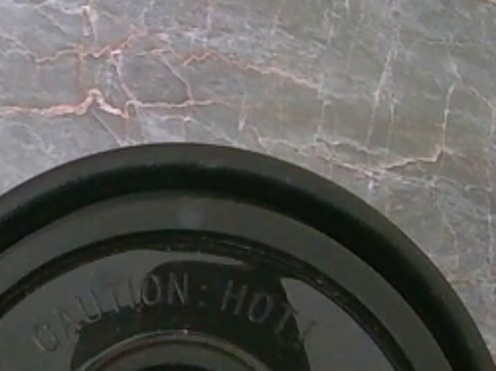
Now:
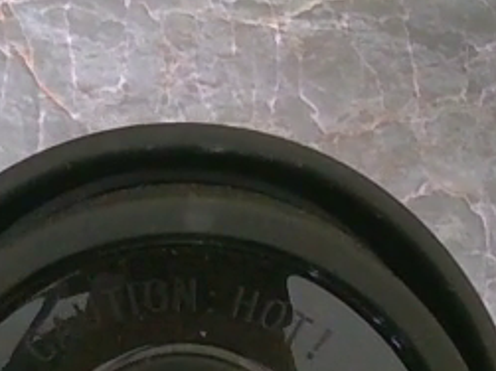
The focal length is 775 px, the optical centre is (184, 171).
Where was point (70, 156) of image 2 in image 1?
moved
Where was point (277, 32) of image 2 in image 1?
[371, 179]
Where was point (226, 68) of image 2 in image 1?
hidden
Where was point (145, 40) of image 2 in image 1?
hidden
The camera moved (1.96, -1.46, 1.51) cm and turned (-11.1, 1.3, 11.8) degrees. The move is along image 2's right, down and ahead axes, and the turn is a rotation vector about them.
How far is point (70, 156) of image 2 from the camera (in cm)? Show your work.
In image 1: it moved, so can't triangulate
Depth by eye ≈ 9.8 cm
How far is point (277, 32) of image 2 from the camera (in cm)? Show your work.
In image 1: (371, 179)
Lens distortion: small
Corrected for the turn = (371, 179) rotated by (11.1, -1.3, -11.8) degrees = (338, -9)
Parallax in x = 338 − 277 = 61 px
Pixels from centre = 338 − 184 = 154 px
Depth = (focal length × move right − pixels from centre × move ahead) ÷ parallax = (775 × 1.96 − 154 × 1.51) ÷ 61 = (1519 − 232.54) ÷ 61 = 1286.46 ÷ 61 = 21.1 cm
